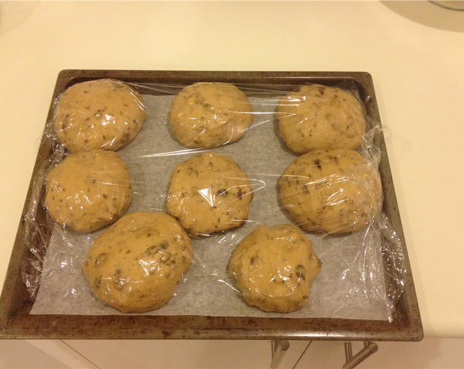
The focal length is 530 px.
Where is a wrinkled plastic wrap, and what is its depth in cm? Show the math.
Location: (209, 276)
Opposite edges: (28, 214), (398, 240)
Size in pixels = √((398 − 28)² + (240 − 214)²) = 371 px
Physical size ≈ 38.0 cm
Distance from the camera = focal length × physical size / size in pixels = 530 × 38.0 / 371 = 54.3 cm
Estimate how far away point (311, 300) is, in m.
0.519
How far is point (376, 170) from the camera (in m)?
0.556
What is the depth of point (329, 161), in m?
0.546
